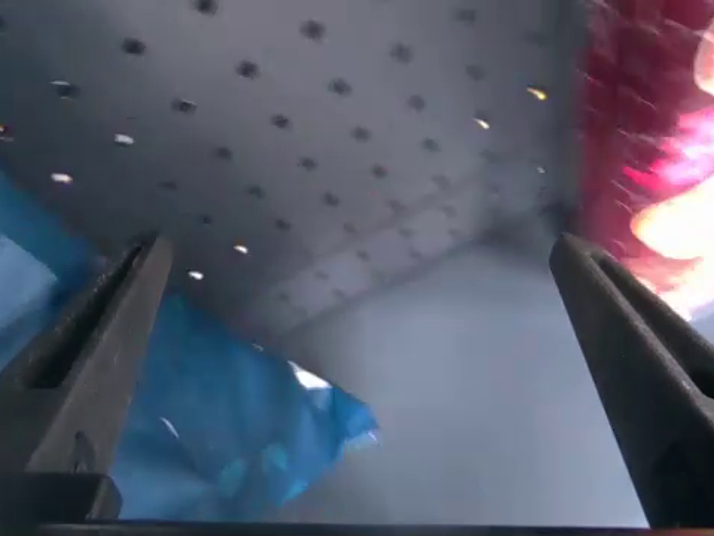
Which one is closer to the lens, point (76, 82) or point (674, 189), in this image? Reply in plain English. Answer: That's point (76, 82).
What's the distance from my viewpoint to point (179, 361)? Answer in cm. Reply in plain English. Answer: It's about 16.0 centimeters away.
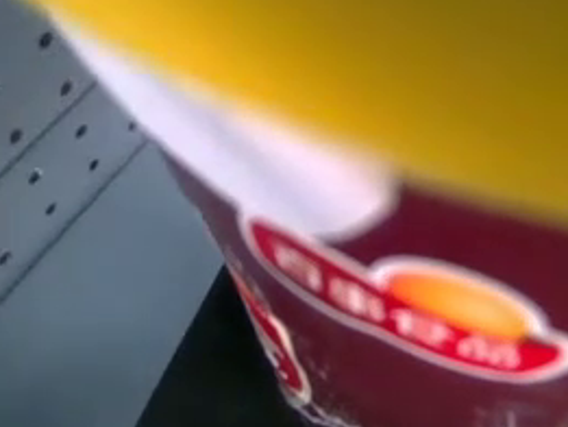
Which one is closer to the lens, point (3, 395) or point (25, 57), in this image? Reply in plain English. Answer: That's point (25, 57).
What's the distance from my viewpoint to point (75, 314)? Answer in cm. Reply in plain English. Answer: It's about 29.3 centimeters away.
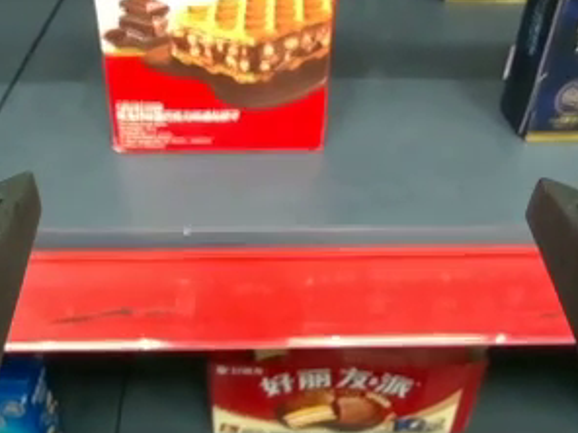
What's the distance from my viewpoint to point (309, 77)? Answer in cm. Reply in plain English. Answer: It's about 27.3 centimeters away.
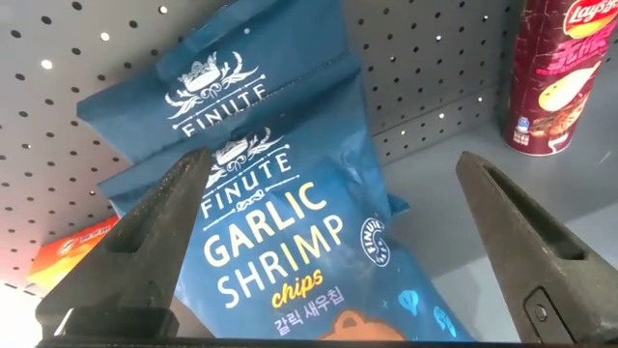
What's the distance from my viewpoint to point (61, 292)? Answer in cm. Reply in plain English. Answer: It's about 6.4 centimeters away.
